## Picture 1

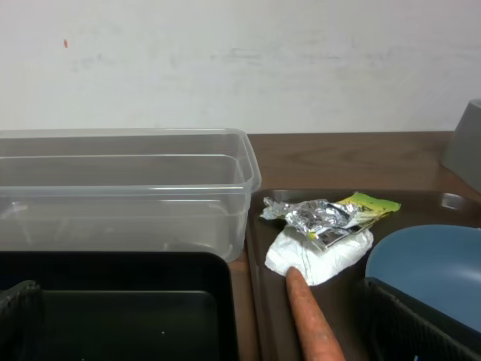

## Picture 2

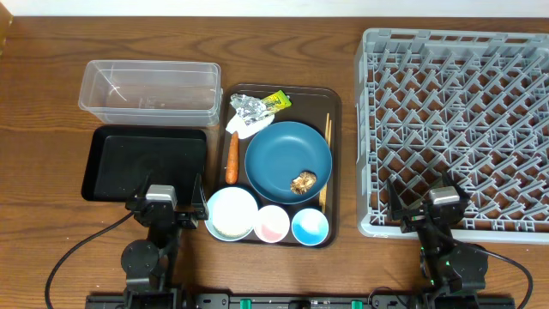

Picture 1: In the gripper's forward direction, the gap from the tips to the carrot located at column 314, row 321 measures 104 mm.
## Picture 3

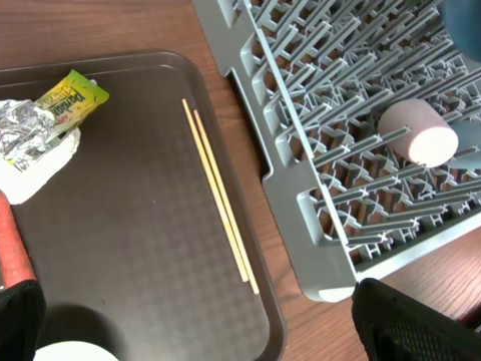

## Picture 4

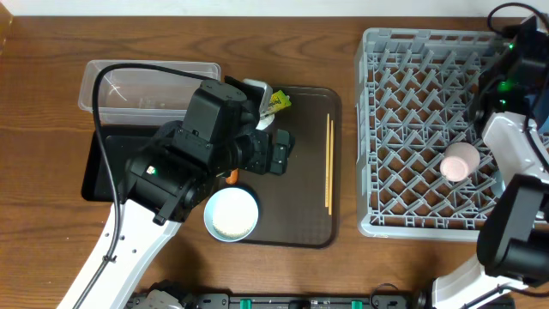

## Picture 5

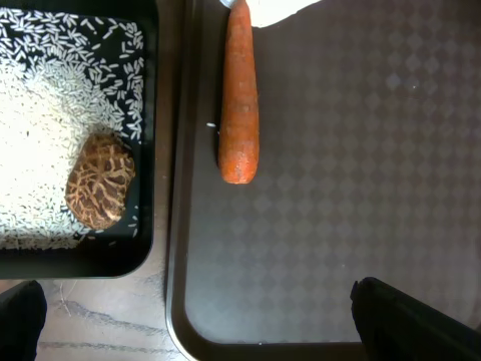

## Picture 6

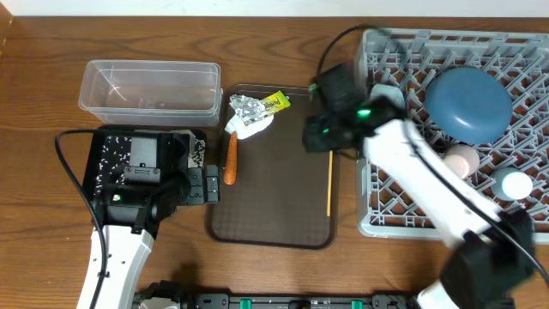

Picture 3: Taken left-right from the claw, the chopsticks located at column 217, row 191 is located 22 mm to the right.
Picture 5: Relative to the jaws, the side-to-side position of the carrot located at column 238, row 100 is 27 mm to the right.
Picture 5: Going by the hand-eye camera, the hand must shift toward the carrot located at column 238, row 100 up.
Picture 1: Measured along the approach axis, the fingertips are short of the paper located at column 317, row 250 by 185 mm.
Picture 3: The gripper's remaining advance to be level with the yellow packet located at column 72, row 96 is 296 mm.
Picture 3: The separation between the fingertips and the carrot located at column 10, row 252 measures 282 mm.
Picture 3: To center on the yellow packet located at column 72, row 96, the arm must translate left.
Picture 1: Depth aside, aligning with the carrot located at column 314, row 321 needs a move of 88 mm to the right and 133 mm down.
